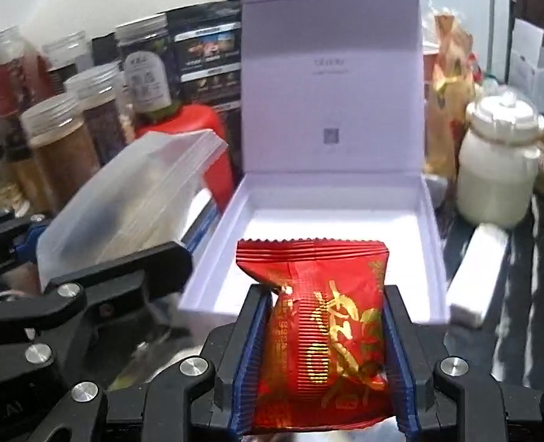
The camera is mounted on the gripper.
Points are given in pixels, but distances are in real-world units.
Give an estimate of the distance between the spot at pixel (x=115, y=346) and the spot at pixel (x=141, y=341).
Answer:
~3.1 centimetres
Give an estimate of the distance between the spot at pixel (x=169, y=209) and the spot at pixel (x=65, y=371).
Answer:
~6.9 centimetres
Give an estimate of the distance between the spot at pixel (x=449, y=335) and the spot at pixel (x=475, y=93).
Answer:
~28.5 centimetres
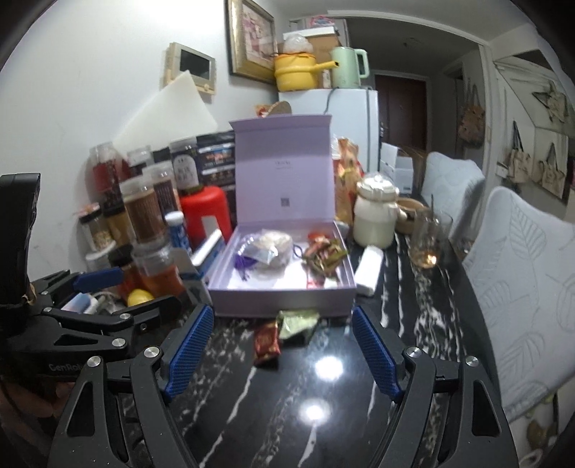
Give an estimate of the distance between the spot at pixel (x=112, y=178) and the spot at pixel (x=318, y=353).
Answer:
~49.1 centimetres
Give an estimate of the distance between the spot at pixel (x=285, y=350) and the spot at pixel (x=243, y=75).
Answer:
~99.8 centimetres
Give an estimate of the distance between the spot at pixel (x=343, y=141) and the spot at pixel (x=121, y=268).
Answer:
~57.4 centimetres
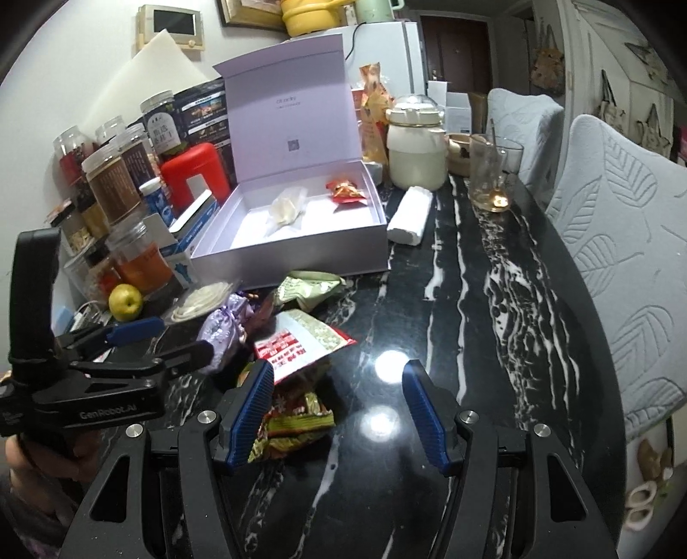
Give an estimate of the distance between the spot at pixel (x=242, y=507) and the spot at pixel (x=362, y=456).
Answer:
~9.8 centimetres
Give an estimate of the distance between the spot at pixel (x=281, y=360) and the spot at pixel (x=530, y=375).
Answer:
~19.9 centimetres
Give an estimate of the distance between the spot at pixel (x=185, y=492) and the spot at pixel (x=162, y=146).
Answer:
~43.9 centimetres
